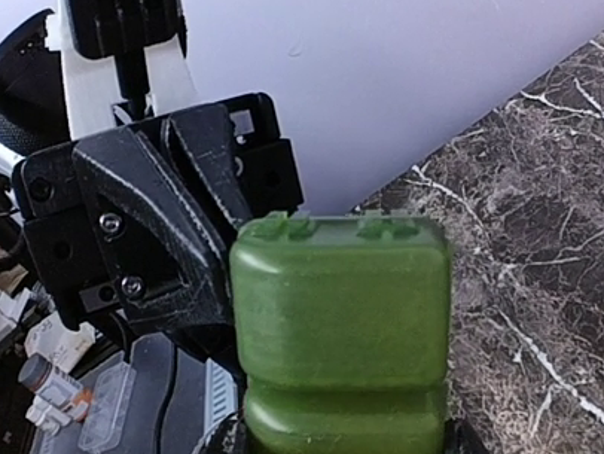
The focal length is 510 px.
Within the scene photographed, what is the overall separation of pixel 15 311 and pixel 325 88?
39.26 inches

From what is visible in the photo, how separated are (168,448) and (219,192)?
476 millimetres

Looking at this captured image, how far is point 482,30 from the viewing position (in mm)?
570

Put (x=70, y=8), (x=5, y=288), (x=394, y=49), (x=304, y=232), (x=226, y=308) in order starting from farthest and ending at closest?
(x=5, y=288)
(x=394, y=49)
(x=70, y=8)
(x=226, y=308)
(x=304, y=232)

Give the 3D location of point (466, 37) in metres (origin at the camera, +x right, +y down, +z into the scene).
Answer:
(0.201, -0.231, 0.573)

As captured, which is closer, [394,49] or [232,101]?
[232,101]

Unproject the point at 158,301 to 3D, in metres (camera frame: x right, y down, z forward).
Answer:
(-0.043, 0.022, 0.148)

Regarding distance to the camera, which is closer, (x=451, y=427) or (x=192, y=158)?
(x=451, y=427)

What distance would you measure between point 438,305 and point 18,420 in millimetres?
3358

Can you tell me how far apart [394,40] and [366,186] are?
19.1 cm

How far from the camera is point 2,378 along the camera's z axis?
3.22 metres

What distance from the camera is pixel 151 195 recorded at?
123 millimetres

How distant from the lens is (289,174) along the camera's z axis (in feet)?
0.64

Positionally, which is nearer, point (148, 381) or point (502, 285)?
point (502, 285)

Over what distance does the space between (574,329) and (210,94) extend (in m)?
0.46

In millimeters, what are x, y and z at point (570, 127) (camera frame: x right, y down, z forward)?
(274, -99, 463)

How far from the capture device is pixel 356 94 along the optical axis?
23.45 inches

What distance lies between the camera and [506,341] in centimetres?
35.6

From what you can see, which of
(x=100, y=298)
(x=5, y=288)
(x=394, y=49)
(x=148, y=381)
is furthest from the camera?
(x=5, y=288)

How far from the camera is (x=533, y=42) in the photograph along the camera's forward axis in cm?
58.2

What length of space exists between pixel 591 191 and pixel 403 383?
0.39 metres

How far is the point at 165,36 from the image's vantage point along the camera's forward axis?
0.501 feet

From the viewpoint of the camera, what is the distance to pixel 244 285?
3.30 inches
